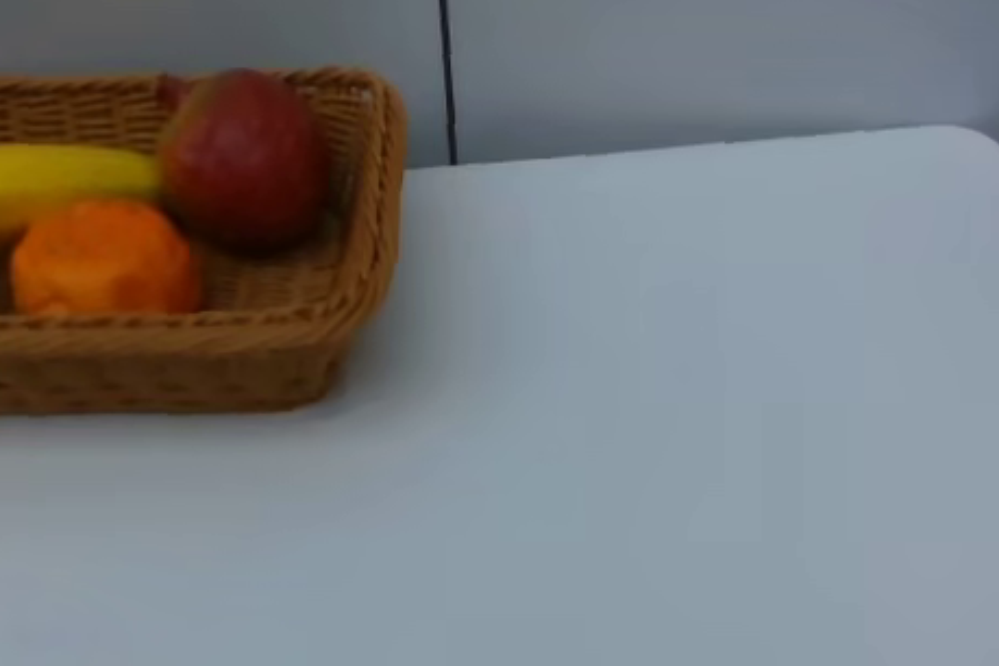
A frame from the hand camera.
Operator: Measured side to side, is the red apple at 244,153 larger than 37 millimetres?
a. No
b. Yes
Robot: b. Yes
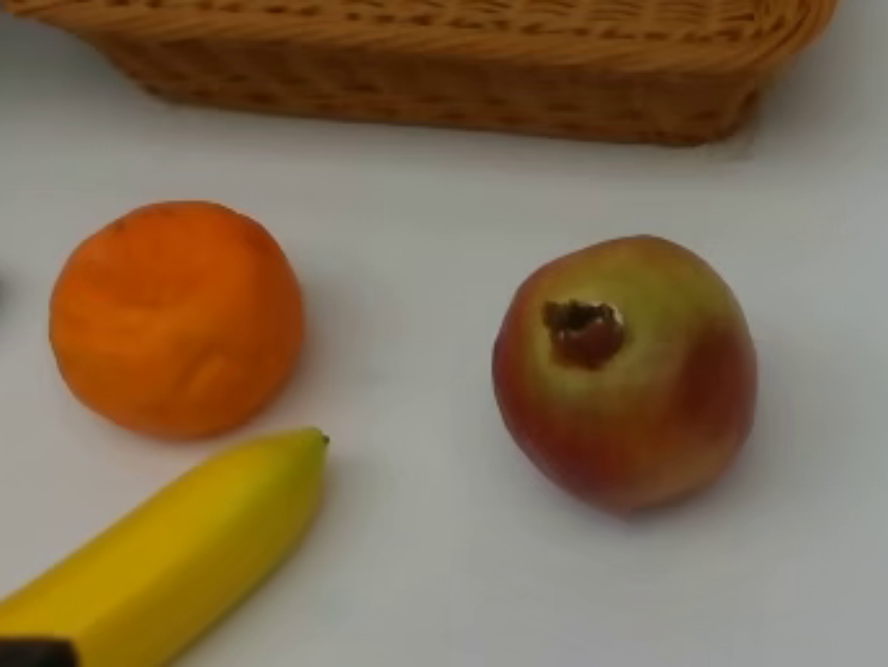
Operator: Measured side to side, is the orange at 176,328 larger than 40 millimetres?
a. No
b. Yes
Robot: b. Yes
